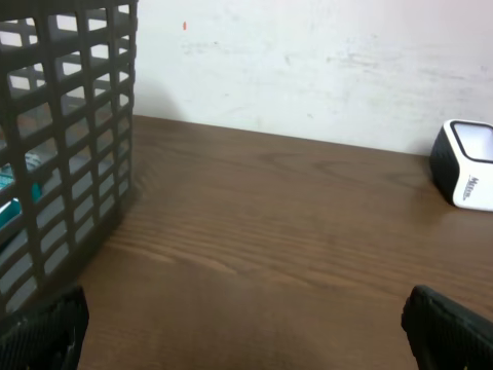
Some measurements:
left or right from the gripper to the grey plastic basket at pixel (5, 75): Left
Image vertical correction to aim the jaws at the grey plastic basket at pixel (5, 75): Up
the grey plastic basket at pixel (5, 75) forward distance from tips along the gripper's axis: 9.1 centimeters
